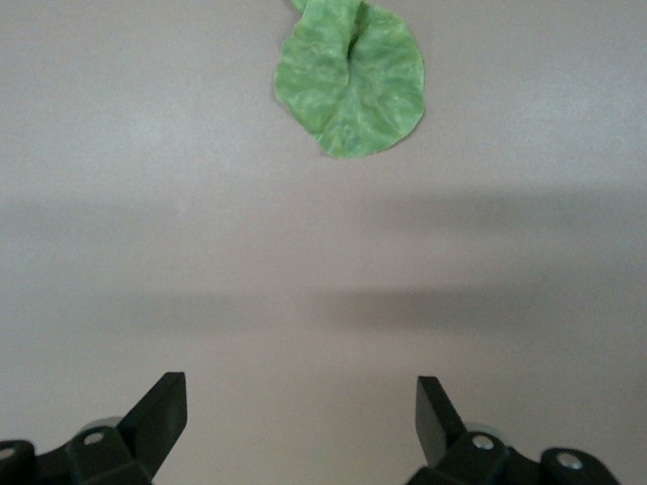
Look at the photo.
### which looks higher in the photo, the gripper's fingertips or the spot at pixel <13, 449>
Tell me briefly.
The gripper's fingertips are higher in the photo.

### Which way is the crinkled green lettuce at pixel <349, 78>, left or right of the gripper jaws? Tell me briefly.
Right!

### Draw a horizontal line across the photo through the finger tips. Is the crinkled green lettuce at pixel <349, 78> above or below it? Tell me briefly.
The crinkled green lettuce at pixel <349, 78> appears above the finger tips in the photo.

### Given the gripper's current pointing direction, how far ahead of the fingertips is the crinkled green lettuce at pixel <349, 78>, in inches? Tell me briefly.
5.6 inches along the approach axis.

